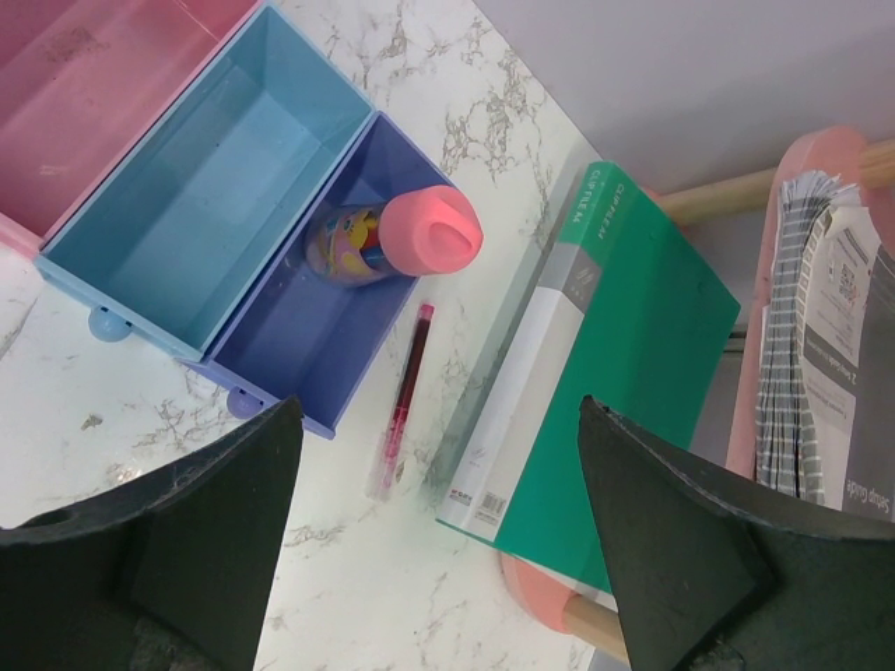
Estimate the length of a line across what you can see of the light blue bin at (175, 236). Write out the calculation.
Actual size ≈ 18.1 cm
Edge pixels: (95, 333), (333, 67)
Apparent size = sqrt((333 - 95)^2 + (333 - 67)^2) = 357 px
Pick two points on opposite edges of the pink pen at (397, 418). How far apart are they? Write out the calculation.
Actual size ≈ 14.2 cm
Edge pixels: (377, 499), (426, 304)
Apparent size = sqrt((426 - 377)^2 + (499 - 304)^2) = 201 px
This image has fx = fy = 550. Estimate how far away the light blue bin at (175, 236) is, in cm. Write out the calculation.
Distance from the camera = focal length * actual size / apparent size = 550 * 18.1 / 357 = 27.9 cm
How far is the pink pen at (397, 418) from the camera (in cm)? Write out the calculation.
Distance from the camera = focal length * actual size / apparent size = 550 * 14.2 / 201 = 38.9 cm
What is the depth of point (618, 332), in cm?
45.8
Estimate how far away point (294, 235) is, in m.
0.273
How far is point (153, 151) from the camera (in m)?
0.280
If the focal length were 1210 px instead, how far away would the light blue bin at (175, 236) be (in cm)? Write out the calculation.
Distance from the camera = focal length * actual size / apparent size = 1210 * 18.1 / 357 = 61.3 cm
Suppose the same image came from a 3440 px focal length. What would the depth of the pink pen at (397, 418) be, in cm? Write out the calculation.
Distance from the camera = focal length * actual size / apparent size = 3440 * 14.2 / 201 = 243.0 cm
